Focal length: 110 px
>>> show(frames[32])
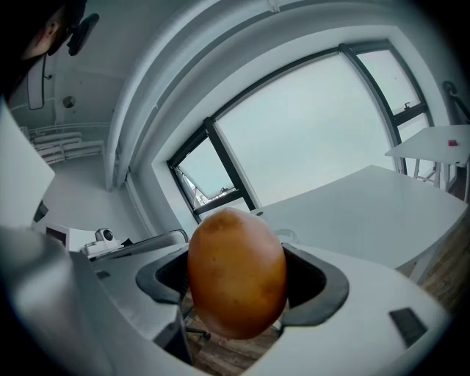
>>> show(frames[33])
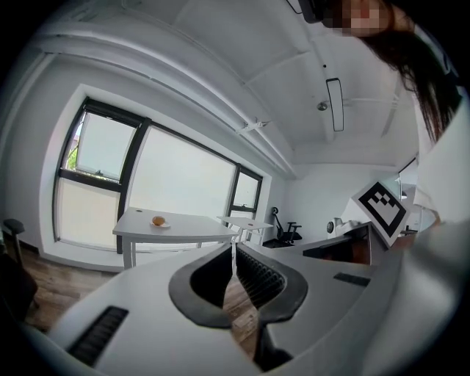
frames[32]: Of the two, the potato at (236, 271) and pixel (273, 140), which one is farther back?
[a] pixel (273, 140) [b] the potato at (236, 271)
a
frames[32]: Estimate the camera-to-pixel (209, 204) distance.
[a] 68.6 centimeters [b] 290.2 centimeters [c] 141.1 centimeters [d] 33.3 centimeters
c
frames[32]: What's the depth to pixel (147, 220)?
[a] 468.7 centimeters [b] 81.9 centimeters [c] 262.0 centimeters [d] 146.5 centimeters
d
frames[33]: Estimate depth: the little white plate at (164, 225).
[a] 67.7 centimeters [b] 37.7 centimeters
a
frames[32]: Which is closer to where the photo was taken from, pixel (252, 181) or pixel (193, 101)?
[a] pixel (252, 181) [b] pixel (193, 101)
b
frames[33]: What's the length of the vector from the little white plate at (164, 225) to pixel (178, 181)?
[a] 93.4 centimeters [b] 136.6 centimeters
a
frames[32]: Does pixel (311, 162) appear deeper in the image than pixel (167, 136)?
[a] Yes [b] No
b
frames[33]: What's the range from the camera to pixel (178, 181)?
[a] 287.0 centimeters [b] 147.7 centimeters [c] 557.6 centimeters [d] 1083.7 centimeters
b
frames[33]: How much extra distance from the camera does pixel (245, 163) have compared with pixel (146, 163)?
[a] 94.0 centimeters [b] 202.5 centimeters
a
